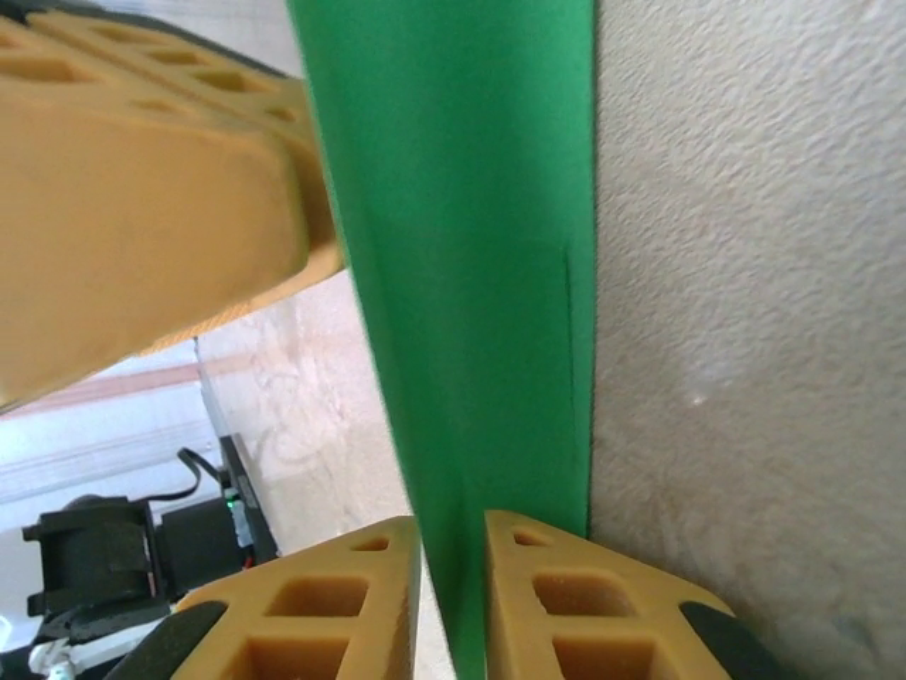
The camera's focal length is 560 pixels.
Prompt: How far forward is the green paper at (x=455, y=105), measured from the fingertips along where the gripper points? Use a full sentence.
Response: Along the tool axis, the green paper at (x=455, y=105) sits beyond the tool tip by 0.5 inches.

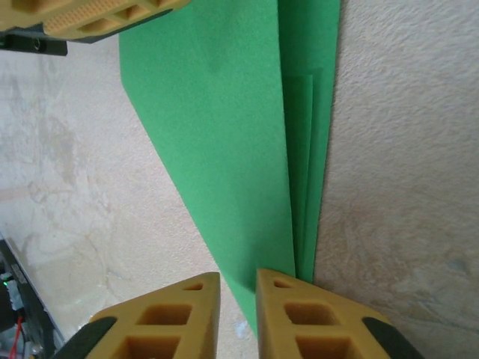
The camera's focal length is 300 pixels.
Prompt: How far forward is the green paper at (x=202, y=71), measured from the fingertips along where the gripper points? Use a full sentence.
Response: Along the tool axis, the green paper at (x=202, y=71) sits beyond the tool tip by 1.1 inches.

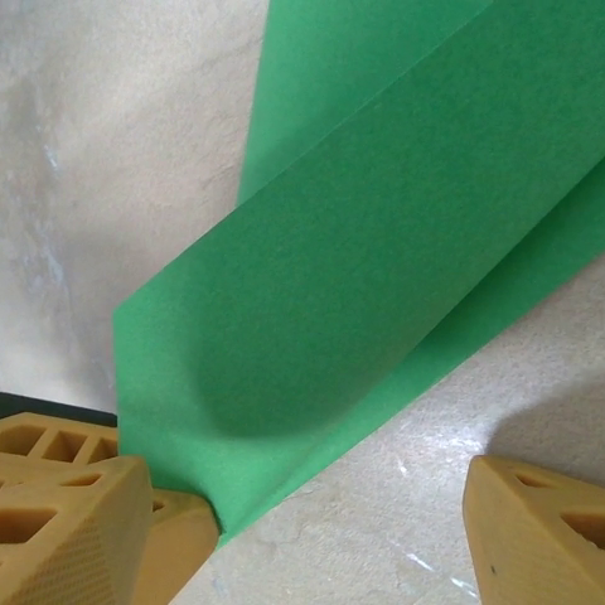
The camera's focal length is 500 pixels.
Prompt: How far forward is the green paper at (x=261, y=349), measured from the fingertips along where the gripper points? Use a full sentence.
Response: Along the tool axis, the green paper at (x=261, y=349) sits beyond the tool tip by 0.3 inches.

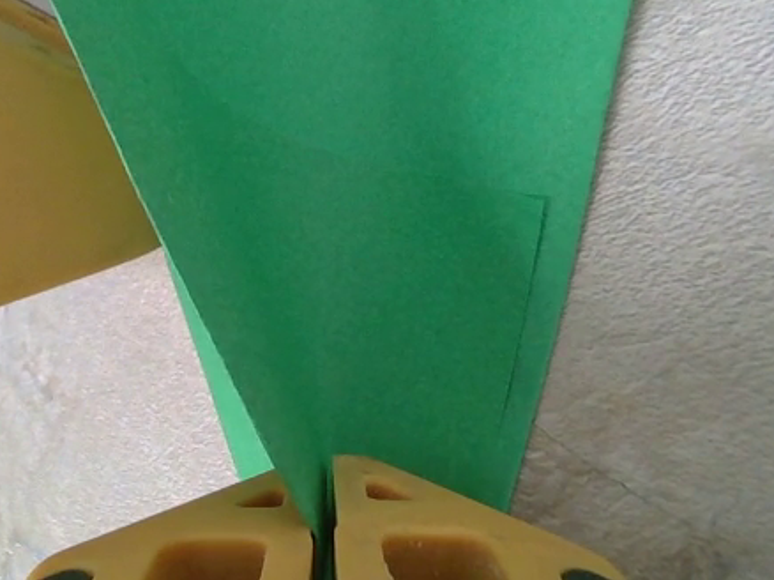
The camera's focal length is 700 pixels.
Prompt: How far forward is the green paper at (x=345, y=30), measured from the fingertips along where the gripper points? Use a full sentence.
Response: Along the tool axis, the green paper at (x=345, y=30) sits beyond the tool tip by 1.5 inches.

